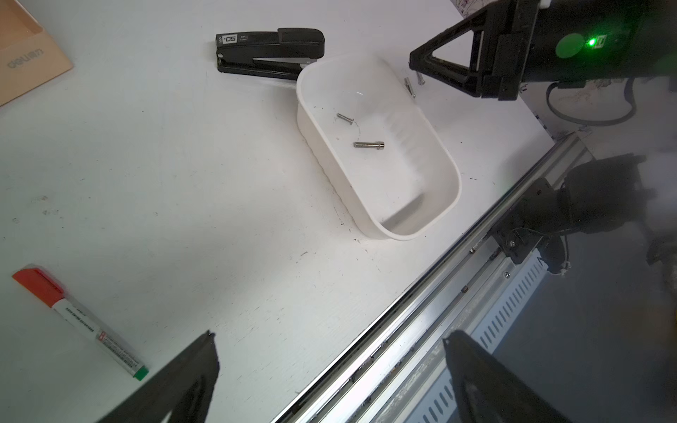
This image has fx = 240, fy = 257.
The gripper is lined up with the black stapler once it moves 9 centimeters left and 12 centimeters up.
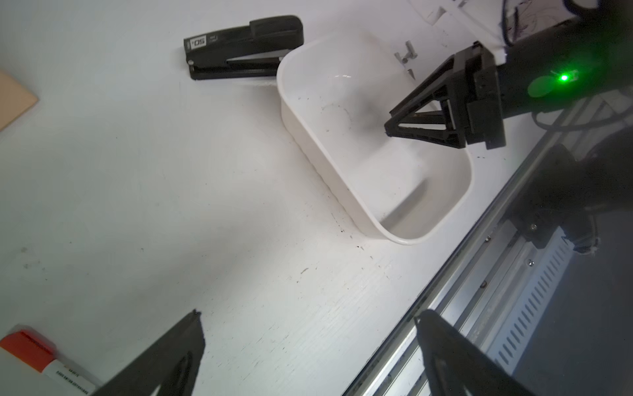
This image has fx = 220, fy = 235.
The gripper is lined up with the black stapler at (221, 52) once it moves 11 centimeters left and 11 centimeters up.
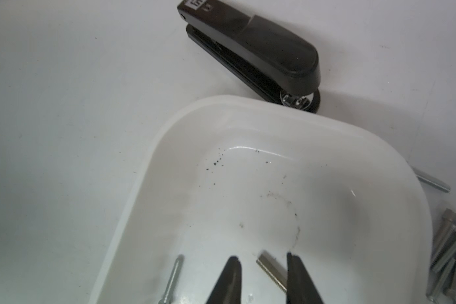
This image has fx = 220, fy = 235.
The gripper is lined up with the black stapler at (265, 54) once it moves 0 centimeters right and 7 centimeters up.
